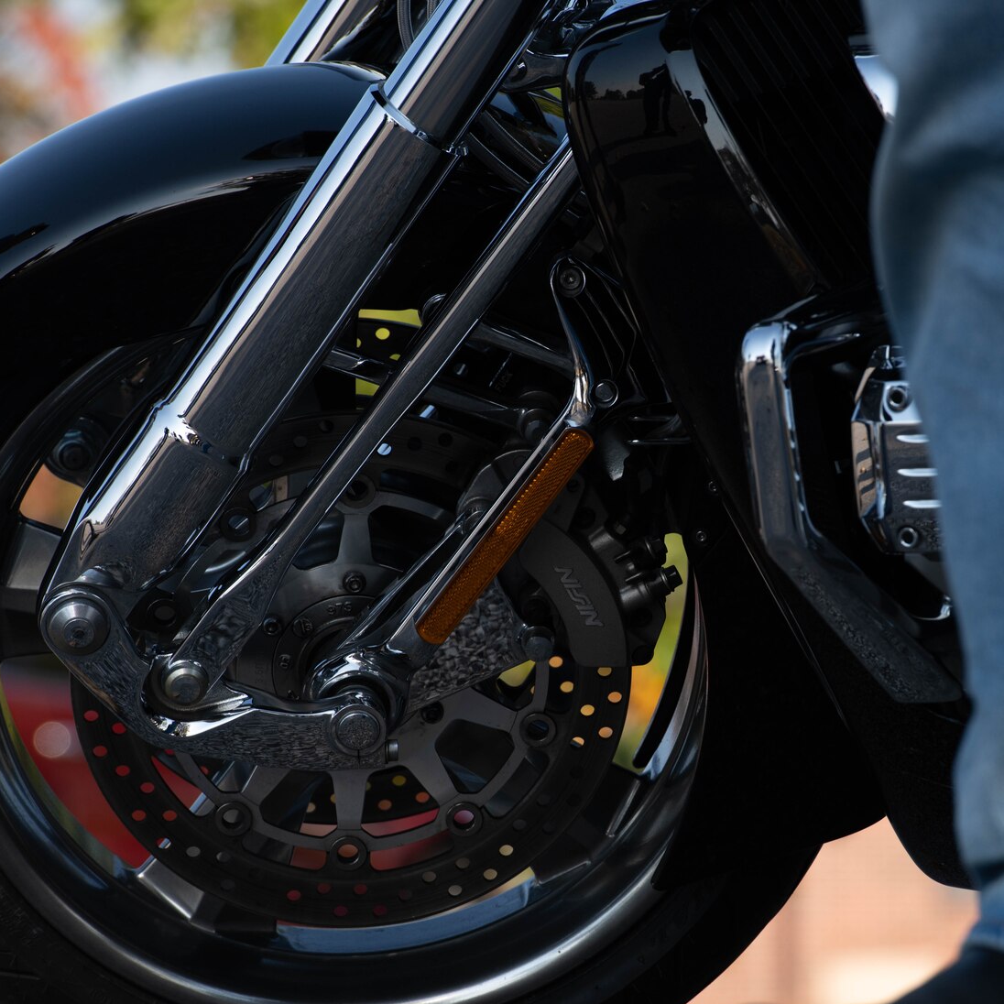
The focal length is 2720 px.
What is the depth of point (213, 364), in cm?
168.3
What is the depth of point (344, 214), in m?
1.687
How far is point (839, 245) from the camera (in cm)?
167.8
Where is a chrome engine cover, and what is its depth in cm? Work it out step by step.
Location: (892, 461)
Endpoints: (876, 349), (905, 554)
Span in pixels = sqrt((905 - 876)^2 + (554 - 349)^2) = 207 px
Real span: about 12.3 cm
Depth = focal length * real span / span in pixels = 2720 * 12.3 / 207 = 161.6 cm
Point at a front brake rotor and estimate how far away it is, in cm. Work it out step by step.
Location: (445, 752)
Endpoints: (330, 922), (407, 422)
Span in pixels = sqrt((407 - 330)^2 + (922 - 422)^2) = 506 px
Real span: about 33.7 cm
Depth = focal length * real span / span in pixels = 2720 * 33.7 / 506 = 181.2 cm
